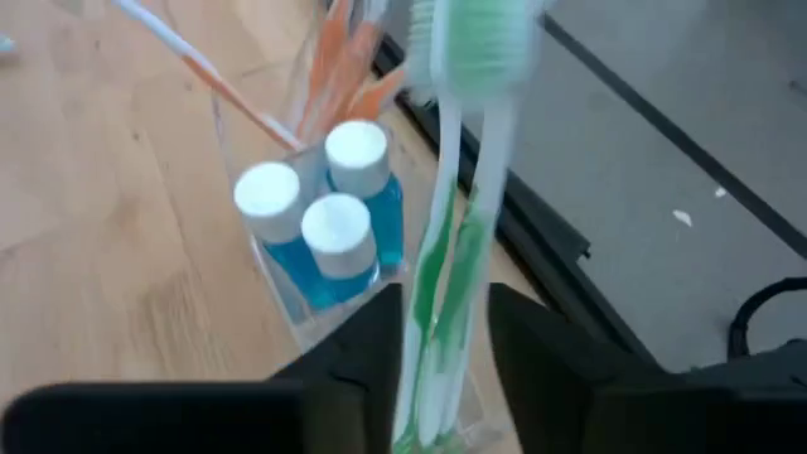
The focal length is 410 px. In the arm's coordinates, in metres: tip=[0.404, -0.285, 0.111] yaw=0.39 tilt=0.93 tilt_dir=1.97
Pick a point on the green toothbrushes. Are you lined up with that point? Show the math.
Green toothbrushes: at (449, 189)
Where the gripper would land if it went straight down: (428, 381)
Gap right in the picture ~ 0.003 m
Gap up in the picture ~ 0.028 m
Picture right, in the arm's axes = (cos(yaw), sin(yaw)) = (cos(0.39), sin(0.39)) = (0.925, 0.380)
Picture up, in the arm's axes = (-sin(yaw), cos(yaw)) = (-0.380, 0.925)
Move = gap right * picture right + gap up * picture up = 0.003 * (0.925, 0.380) + 0.028 * (-0.380, 0.925) = (-0.008, 0.027) m
New position = tip + move = (0.404, -0.285) + (-0.008, 0.027) = (0.396, -0.258) m
Distance to move = sqrt((-0.008)**2 + 0.027**2) = 0.028 m
Lined up (within 0.02 m)? 0.028 >= 0.02, so no
